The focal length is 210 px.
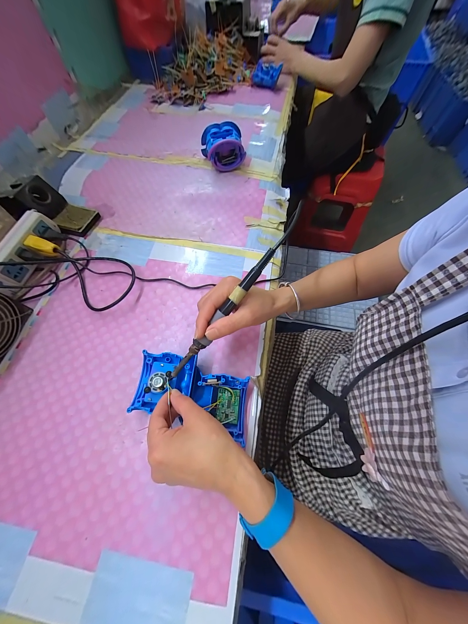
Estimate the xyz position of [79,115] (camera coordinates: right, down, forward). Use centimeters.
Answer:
(-44.1, -56.2, 59.0)

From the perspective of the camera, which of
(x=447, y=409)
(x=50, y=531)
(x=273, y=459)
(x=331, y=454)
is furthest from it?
(x=273, y=459)

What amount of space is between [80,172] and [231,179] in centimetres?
37.6

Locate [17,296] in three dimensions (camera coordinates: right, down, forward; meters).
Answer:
(-0.392, -0.028, 0.373)

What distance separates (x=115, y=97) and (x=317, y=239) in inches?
40.39

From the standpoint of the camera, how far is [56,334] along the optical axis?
35.2 cm

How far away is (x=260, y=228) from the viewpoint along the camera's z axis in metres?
0.452

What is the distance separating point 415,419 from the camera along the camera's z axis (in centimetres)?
16.4

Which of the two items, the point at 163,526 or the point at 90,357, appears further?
the point at 90,357

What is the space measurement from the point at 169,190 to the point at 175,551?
613mm

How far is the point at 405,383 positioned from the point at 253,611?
0.396m

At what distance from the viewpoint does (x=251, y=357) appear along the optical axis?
330 millimetres

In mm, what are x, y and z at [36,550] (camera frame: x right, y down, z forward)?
(-230, 278, 241)

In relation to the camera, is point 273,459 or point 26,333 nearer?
point 26,333

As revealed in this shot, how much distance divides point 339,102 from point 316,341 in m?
0.905

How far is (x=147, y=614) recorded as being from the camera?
0.714ft

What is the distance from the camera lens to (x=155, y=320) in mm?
360

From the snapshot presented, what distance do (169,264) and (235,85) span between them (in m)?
0.725

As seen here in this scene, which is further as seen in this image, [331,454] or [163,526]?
[331,454]

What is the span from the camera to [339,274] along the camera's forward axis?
0.346m

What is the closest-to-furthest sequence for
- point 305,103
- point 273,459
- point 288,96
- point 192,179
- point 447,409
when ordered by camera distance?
point 447,409
point 273,459
point 192,179
point 288,96
point 305,103

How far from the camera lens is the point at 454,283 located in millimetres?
178

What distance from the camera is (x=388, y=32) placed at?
565mm
